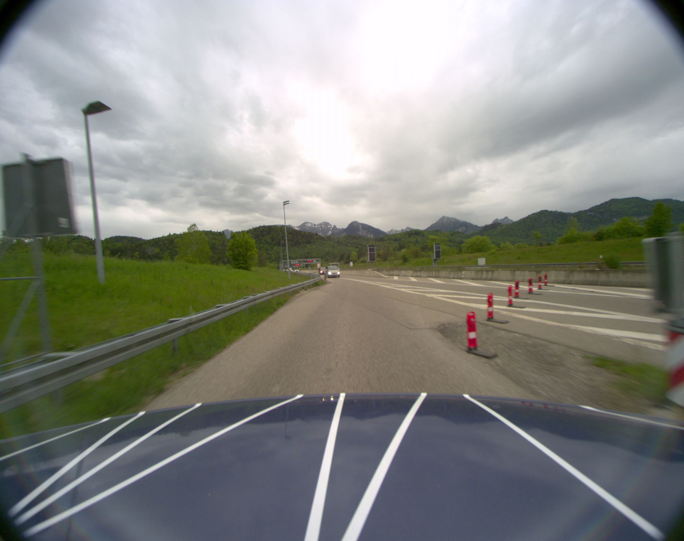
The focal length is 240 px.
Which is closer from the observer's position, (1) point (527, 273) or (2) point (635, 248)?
(1) point (527, 273)

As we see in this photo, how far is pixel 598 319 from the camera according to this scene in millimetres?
6414

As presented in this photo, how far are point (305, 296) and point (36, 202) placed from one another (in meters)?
12.5

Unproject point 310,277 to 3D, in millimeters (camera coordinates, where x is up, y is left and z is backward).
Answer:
(-678, 5462, -40257)

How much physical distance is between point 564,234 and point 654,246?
70.3ft

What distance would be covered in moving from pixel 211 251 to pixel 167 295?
127 feet

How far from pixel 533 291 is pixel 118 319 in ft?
55.1

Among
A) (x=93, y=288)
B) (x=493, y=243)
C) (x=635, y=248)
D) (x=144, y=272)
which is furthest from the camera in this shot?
(x=493, y=243)

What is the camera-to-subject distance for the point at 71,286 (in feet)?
24.0

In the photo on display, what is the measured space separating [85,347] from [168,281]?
9.57 m

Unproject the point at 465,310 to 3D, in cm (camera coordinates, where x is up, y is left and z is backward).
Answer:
(-129, -423, -829)

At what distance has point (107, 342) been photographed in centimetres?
486

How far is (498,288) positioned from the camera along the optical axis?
14745 millimetres

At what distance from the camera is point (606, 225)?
4236cm

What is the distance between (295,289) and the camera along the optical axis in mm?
14510

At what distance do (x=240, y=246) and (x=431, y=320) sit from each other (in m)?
32.4

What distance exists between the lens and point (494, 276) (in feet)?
64.3

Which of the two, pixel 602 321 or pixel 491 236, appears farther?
pixel 491 236

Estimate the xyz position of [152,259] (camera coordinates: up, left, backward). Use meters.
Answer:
(1.24, 16.91, -21.28)

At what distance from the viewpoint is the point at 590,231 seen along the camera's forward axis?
157 feet

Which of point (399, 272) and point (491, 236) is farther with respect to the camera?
point (491, 236)

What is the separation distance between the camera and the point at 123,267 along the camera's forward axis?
13.9m

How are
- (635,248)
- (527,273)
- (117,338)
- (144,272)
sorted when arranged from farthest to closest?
1. (635,248)
2. (527,273)
3. (144,272)
4. (117,338)
